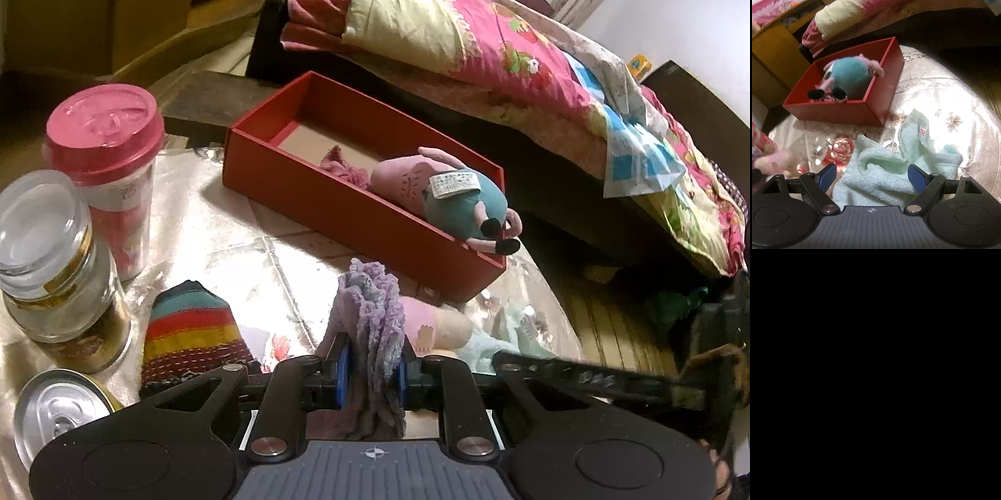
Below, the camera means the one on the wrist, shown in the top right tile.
Measure how far the red box @ <832, 113> and point <855, 88> are from each other. In cm, please.
Answer:
7.8 centimetres.
Tell me the distance from the viewpoint to the plush toy @ <851, 77>. In cm, please.
Answer:
19.8 centimetres.
From where this photo was taken, how far away is the rumpled mint-green towel @ <889, 168>? In cm, please.
Answer:
18.2 centimetres.
The red box @ <832, 113> and the wooden cabinet @ <765, 57>: which is further from the camera?
Answer:
The wooden cabinet.
Please tell me the depth of point <781, 70> as seen from the camera. In cm, please.
Answer:
70.1 centimetres.
Check if point <810, 23> is closer to camera than point <855, 88>.
Answer:
No.
Which one is deeper in the image, point <925, 93> or point <766, 168>?
Answer:
Point <925, 93>.
Report the depth value at point <846, 79>. In cm, please.
Answer:
19.8 centimetres.
